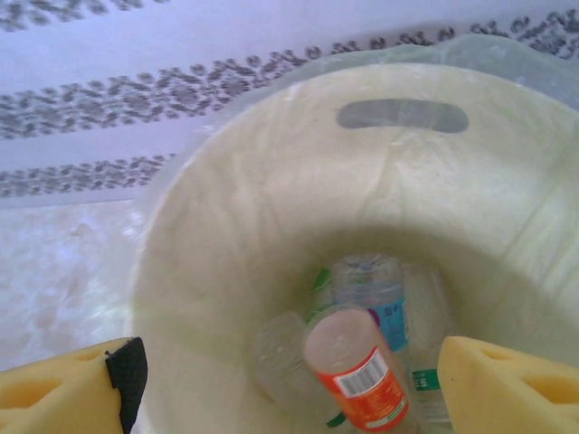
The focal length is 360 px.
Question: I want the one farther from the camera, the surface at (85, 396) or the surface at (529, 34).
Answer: The surface at (529, 34).

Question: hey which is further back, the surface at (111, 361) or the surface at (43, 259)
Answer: Looks like the surface at (43, 259).

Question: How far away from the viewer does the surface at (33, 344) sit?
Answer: Close to 52.1 centimetres.

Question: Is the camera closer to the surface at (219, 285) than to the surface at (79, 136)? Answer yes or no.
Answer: yes

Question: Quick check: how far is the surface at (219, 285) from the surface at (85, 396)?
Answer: Somewhere around 21.0 centimetres.

